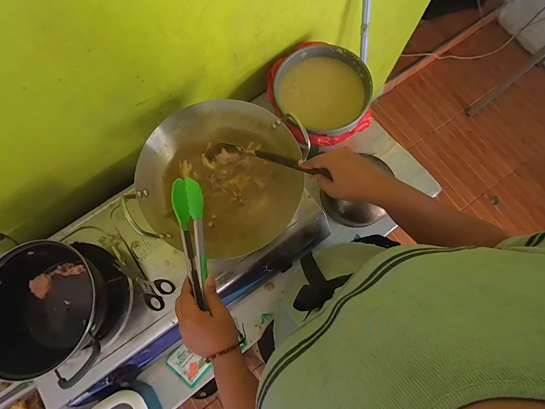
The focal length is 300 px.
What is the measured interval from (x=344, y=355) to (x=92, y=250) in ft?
2.046

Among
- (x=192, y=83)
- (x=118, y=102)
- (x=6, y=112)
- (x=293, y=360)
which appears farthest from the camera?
(x=192, y=83)

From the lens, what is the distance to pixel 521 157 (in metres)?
1.405

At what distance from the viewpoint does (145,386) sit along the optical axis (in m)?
0.673

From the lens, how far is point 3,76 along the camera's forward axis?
1.417 feet

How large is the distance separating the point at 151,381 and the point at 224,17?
31.08 inches

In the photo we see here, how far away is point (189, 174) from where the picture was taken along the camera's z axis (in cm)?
65.1

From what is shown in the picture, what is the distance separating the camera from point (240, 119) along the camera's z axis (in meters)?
0.648

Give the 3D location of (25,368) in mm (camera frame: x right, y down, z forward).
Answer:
(-468, 310, 563)

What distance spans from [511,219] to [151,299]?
1.532m

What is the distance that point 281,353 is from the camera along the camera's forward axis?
29.8 centimetres

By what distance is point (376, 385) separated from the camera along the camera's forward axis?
0.216 metres

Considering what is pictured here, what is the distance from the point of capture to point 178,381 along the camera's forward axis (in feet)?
2.262

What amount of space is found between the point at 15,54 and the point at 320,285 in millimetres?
536

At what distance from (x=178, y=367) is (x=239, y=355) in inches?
13.35

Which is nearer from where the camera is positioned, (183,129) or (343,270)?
(343,270)

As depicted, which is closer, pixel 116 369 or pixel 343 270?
pixel 343 270

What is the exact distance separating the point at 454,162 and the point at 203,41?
133.2 centimetres

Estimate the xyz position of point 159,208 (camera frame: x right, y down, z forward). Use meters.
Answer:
(-0.233, 0.009, 0.614)

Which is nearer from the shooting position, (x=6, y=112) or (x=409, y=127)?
(x=6, y=112)

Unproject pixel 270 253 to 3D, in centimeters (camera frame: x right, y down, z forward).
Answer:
(-0.5, 11.1, 67.5)

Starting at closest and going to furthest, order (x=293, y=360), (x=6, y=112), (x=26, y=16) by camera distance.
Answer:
1. (x=293, y=360)
2. (x=26, y=16)
3. (x=6, y=112)

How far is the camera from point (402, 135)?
59.01 inches
